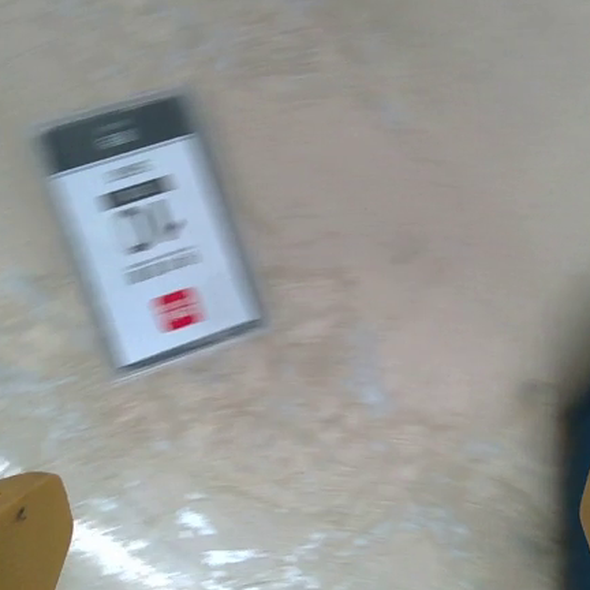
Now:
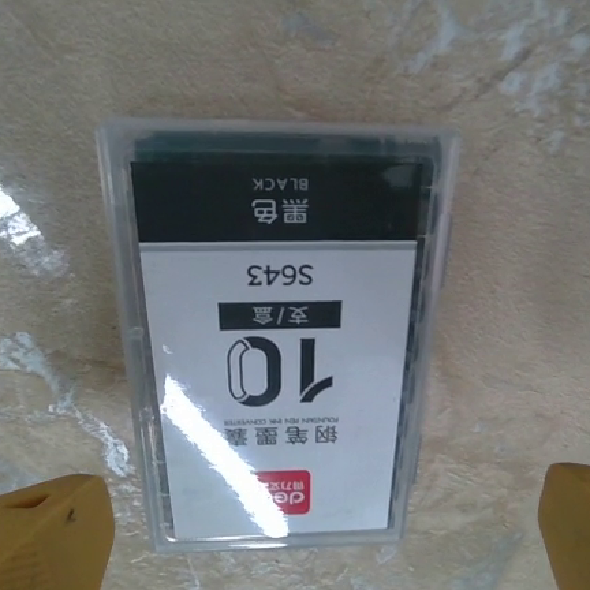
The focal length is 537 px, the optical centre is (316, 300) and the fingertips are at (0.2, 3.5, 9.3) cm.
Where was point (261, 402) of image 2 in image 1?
[142, 245]
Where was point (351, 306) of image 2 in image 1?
[178, 175]
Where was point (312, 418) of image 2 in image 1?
[175, 250]
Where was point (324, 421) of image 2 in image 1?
[183, 250]
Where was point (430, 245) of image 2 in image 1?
[207, 138]
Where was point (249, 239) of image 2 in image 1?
[109, 156]
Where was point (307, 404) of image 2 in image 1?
[175, 241]
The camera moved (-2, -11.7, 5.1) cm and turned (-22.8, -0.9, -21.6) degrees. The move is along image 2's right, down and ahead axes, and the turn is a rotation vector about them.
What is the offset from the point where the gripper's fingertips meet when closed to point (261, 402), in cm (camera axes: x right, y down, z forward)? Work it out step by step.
In image 1: (142, 245)
Lens distortion: small
Corrected for the turn = (142, 245) rotated by (22.8, 0.9, 21.6) degrees = (206, -60)
Parallax in y = -60 - 402 = -462 px
Pixels from centre = -60 - 300 = -360 px
Depth = (focal length * move down - pixels from centre * move ahead) / parallax = (537 * (-11.7) - (-360) * 5.1) / (-462) = (-6282.9 - (-1836)) / (-462) = -4446.9 / (-462) = 9.6 cm
Right of the camera = (x - centre x) * depth / focal length = (261 - 316) * 9.6 / 537 = -1.0 cm
Down from the camera = (y - centre y) * depth / focal length = (402 - 300) * 9.6 / 537 = 1.8 cm
Offset = (right, down, depth) - fingertips = (-1.0, 1.8, 9.6) - (0.2, 3.5, 9.3) = (-1.2, -1.7, 0.3) cm
If I closed now, would that point be between the fingertips? maybe
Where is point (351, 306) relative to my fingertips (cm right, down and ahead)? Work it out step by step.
In image 1: (178, 175)
Lens distortion: small
Corrected for the turn = (178, 175) rotated by (22.8, 0.9, 21.6) degrees = (271, -137)
Parallax in y = -137 - 306 = -443 px
Pixels from centre = -137 - 300 = -437 px
Depth = (focal length * move down - pixels from centre * move ahead) / parallax = (537 * (-11.7) - (-437) * 5.1) / (-443) = (-6282.9 - (-2228.7)) / (-443) = -4054.2 / (-443) = 9.2 cm
Right of the camera = (x - centre x) * depth / focal length = (351 - 316) * 9.2 / 537 = 0.6 cm
Down from the camera = (y - centre y) * depth / focal length = (306 - 300) * 9.2 / 537 = 0.1 cm
Offset = (right, down, depth) - fingertips = (0.6, 0.1, 9.2) - (0.2, 3.5, 9.3) = (0.4, -3.4, -0.1) cm
If I closed now, would that point be between the fingertips? no
